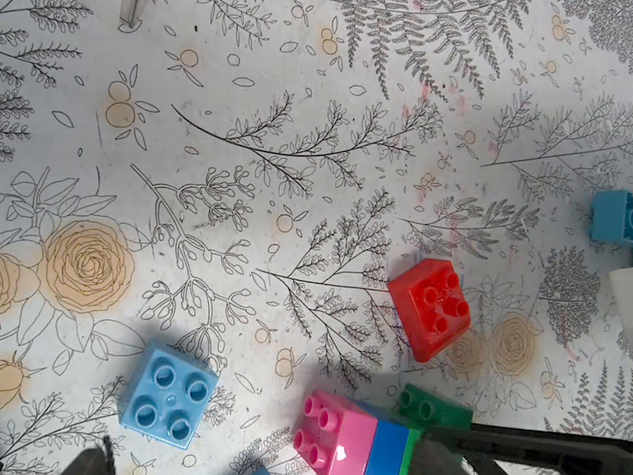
Operator: Knock the light blue square brick at <169, 397> into the pink brick at <332, 441>: which way does the pink brick at <332, 441> go on camera, right or left?
Robot: Right
Operator: If a robot that mixes up left and right were told to grab the one on the right in this view, which of the light blue square brick at <169, 397> or the pink brick at <332, 441> would it grab?
Robot: The light blue square brick
